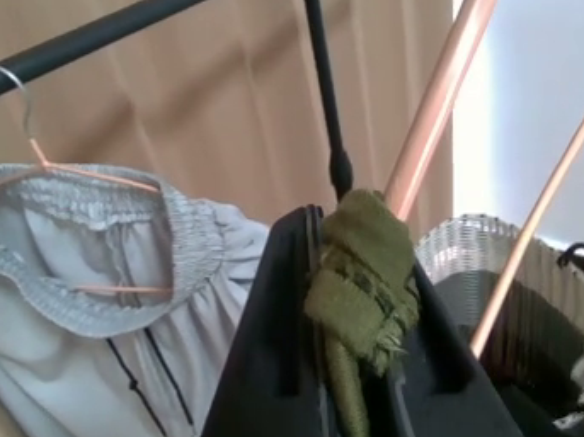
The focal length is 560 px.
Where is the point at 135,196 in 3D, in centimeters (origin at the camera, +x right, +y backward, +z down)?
(-13.8, -49.0, -1.9)

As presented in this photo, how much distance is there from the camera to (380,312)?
0.089 m

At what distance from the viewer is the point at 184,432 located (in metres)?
0.603

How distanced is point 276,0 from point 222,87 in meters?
0.178

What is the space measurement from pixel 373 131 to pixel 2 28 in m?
0.852

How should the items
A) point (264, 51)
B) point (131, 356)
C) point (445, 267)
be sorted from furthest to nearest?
1. point (445, 267)
2. point (264, 51)
3. point (131, 356)

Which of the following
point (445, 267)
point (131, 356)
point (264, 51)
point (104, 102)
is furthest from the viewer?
point (445, 267)

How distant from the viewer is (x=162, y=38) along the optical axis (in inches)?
31.57

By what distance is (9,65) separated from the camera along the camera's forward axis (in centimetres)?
44.9

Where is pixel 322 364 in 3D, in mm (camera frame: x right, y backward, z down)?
(5, -85, 23)

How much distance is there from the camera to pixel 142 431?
2.089 feet

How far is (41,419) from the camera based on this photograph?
65.9 cm

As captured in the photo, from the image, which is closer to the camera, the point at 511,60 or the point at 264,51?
the point at 264,51

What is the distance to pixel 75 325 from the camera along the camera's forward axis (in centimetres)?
50.2

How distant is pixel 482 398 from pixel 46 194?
19.58 inches

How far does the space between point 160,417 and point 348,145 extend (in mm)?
789

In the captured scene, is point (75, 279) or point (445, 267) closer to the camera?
point (75, 279)

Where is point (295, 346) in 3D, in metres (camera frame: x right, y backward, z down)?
(0.001, -0.091, 0.021)

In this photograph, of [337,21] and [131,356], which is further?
[337,21]

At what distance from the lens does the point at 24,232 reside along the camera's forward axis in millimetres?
540

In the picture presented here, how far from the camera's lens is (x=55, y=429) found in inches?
26.26

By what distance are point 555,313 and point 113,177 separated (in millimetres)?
1003

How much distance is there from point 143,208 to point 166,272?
0.065m
